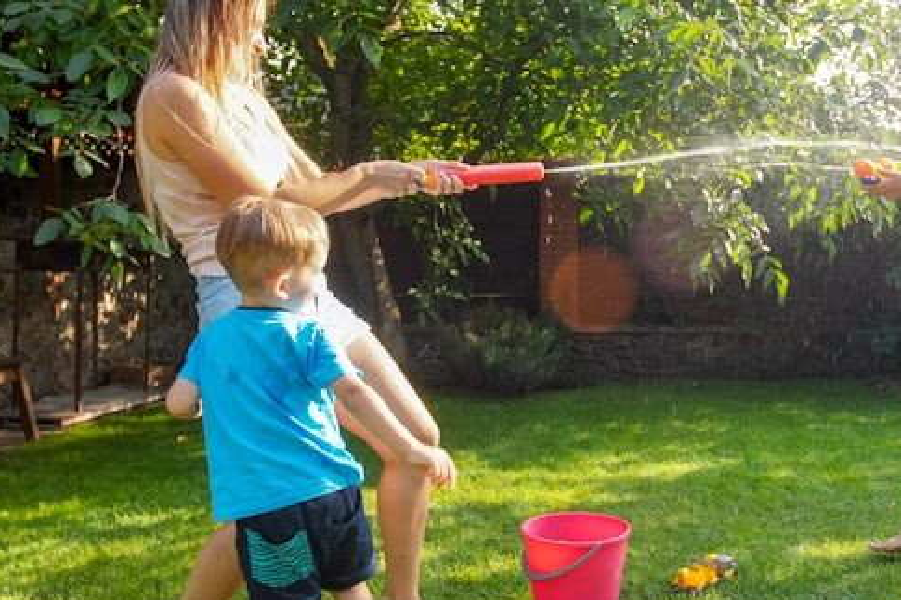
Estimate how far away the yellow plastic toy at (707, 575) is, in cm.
332.6
